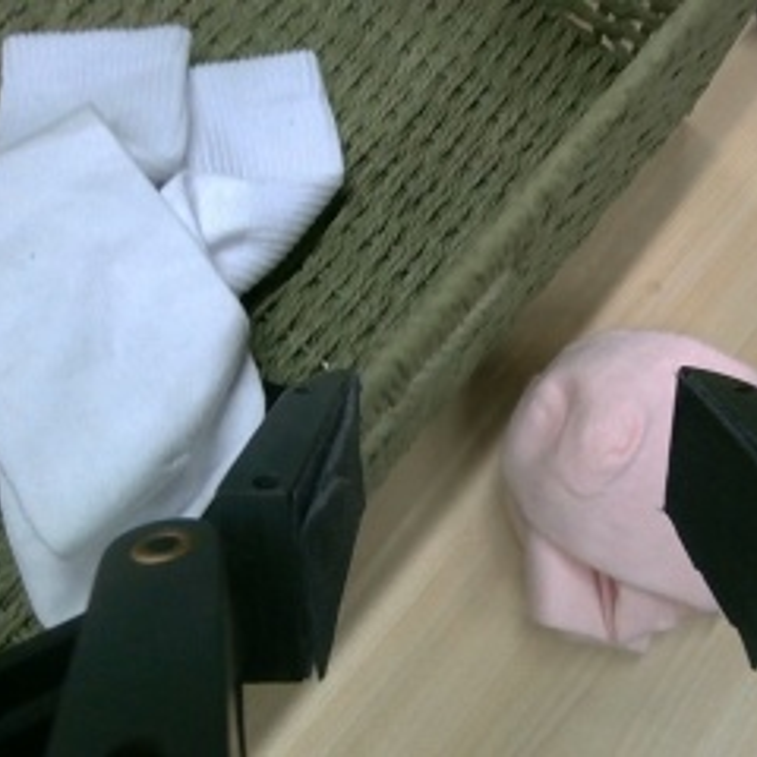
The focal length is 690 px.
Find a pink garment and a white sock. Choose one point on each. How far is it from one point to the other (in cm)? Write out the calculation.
Pink garment: pixel (616, 585), depth ≈ 22.7 cm
White sock: pixel (45, 253), depth ≈ 21.8 cm
Offset in the image plane ≈ 21.4 cm
Depth offset = 22.7 − 21.8 = 0.9 cm
Total distance = √(offset in the image plane² + depth offset²) = √(21.4² + 0.9²) = 21.4 cm
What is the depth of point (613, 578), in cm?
22.4
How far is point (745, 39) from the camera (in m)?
0.318
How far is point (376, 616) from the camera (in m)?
0.233
